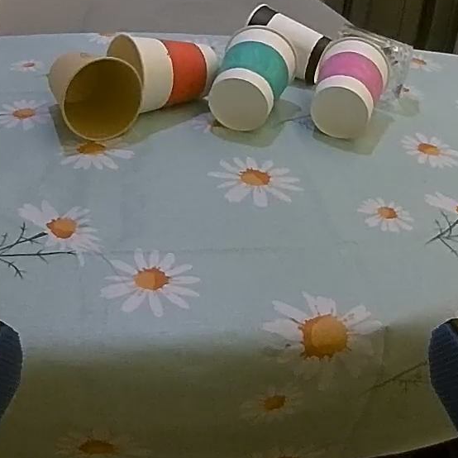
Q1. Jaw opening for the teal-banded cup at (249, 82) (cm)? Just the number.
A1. 5.9

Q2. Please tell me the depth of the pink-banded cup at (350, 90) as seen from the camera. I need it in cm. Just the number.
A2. 42.7

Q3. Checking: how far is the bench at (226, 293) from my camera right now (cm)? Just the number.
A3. 28.7

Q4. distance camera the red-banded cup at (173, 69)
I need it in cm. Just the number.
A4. 43.9

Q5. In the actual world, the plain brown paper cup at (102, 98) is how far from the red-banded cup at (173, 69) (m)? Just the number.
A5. 0.066

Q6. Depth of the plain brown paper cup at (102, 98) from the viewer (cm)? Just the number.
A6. 42.6

